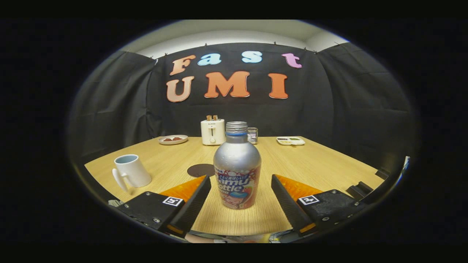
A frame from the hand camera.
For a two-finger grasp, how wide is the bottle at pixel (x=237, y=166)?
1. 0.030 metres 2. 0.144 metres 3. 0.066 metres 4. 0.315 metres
3. 0.066 metres

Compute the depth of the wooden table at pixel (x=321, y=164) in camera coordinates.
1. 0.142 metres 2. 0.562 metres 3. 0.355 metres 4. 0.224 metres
3. 0.355 metres

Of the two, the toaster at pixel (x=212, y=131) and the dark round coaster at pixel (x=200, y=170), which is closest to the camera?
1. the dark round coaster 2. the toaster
1. the dark round coaster

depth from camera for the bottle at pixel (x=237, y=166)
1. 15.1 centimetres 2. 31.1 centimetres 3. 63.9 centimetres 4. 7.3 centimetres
1. 15.1 centimetres

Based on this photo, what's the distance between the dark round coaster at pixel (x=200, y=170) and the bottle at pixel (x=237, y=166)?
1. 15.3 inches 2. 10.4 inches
2. 10.4 inches

